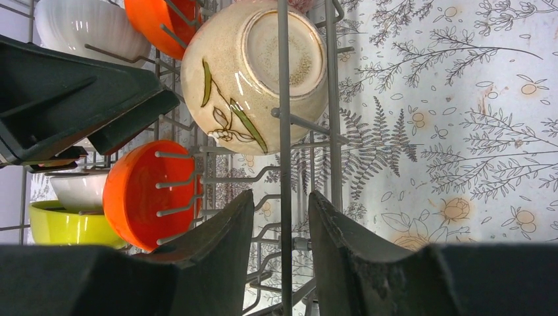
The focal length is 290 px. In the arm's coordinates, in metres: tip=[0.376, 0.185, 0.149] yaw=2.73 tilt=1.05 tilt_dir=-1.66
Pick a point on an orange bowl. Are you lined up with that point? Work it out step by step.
Orange bowl: pixel (134, 200)
Going straight down, the gripper lands at: (353, 191)
Error right in the picture: about -0.160 m
Error up in the picture: about -0.006 m
Picture right, in the arm's axes = (cos(yaw), sin(yaw)) = (cos(2.73), sin(2.73)) = (-0.916, 0.400)
Picture up, in the arm's axes = (-sin(yaw), cos(yaw)) = (-0.400, -0.916)
Move = error right * picture right + error up * picture up = -0.160 * (-0.916, 0.400) + (-0.006) * (-0.400, -0.916) = (0.149, -0.059) m
Target = tip + move = (0.376, 0.185) + (0.149, -0.059) = (0.525, 0.126) m
Distance to move = sqrt(0.149^2 + (-0.059)^2) = 0.160 m
Lined up (within 0.02 m)? 0.160 >= 0.02, so no
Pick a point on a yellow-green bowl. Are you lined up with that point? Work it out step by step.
Yellow-green bowl: pixel (60, 227)
Going straight down, the gripper lands at: (353, 191)
Error right in the picture: about -0.260 m
Error up in the picture: about -0.034 m
Picture right, in the arm's axes = (cos(yaw), sin(yaw)) = (cos(2.73), sin(2.73)) = (-0.916, 0.400)
Picture up, in the arm's axes = (-sin(yaw), cos(yaw)) = (-0.400, -0.916)
Move = error right * picture right + error up * picture up = -0.260 * (-0.916, 0.400) + (-0.034) * (-0.400, -0.916) = (0.252, -0.073) m
Target = tip + move = (0.376, 0.185) + (0.252, -0.073) = (0.628, 0.112) m
Distance to move = sqrt(0.252^2 + (-0.073)^2) = 0.262 m
Lined up (within 0.02 m)? 0.262 >= 0.02, so no
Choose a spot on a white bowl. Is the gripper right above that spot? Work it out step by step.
White bowl: pixel (78, 189)
Going straight down, the gripper lands at: (353, 191)
Error right in the picture: about -0.251 m
Error up in the picture: about 0.004 m
Picture right, in the arm's axes = (cos(yaw), sin(yaw)) = (cos(2.73), sin(2.73)) = (-0.916, 0.400)
Picture up, in the arm's axes = (-sin(yaw), cos(yaw)) = (-0.400, -0.916)
Move = error right * picture right + error up * picture up = -0.251 * (-0.916, 0.400) + 0.004 * (-0.400, -0.916) = (0.228, -0.104) m
Target = tip + move = (0.376, 0.185) + (0.228, -0.104) = (0.604, 0.081) m
Distance to move = sqrt(0.228^2 + (-0.104)^2) = 0.251 m
Lined up (within 0.02 m)? 0.251 >= 0.02, so no
